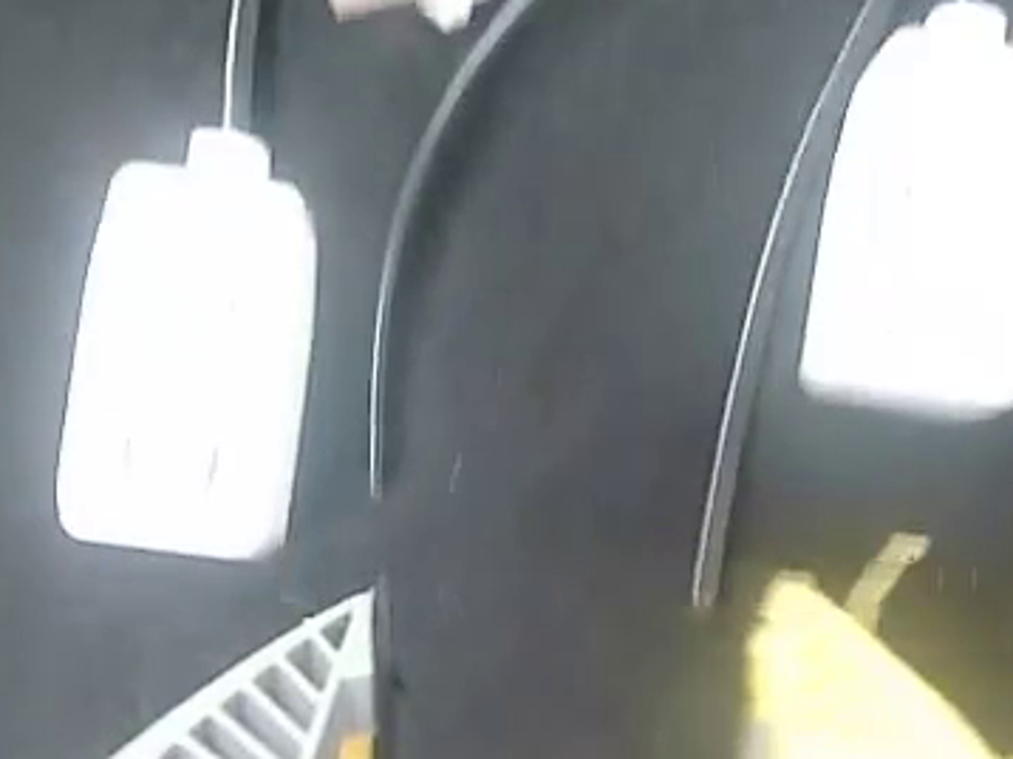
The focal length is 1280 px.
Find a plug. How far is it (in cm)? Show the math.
Location: (196, 307)
Edges: (166, 549), (220, 131)
Size in pixels = √((220 - 166)² + (549 - 131)²) = 421 px
True size ≈ 6.2 cm
Depth = focal length × true size / size in pixels = 1280 × 6.2 / 421 = 18.9 cm
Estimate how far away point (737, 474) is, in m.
0.19
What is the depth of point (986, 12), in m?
0.19
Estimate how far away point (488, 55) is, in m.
0.19
